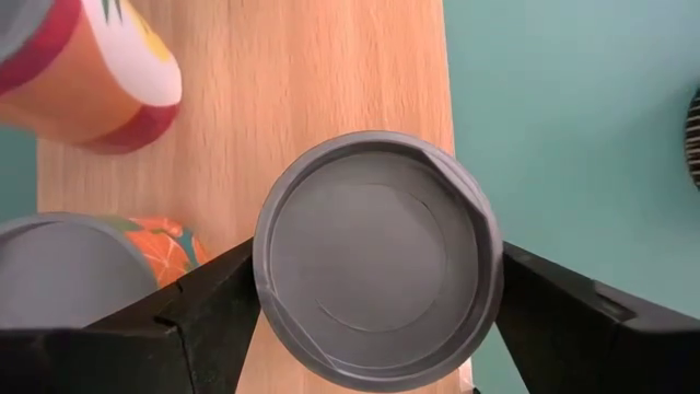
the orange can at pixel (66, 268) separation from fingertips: 102 millimetres.
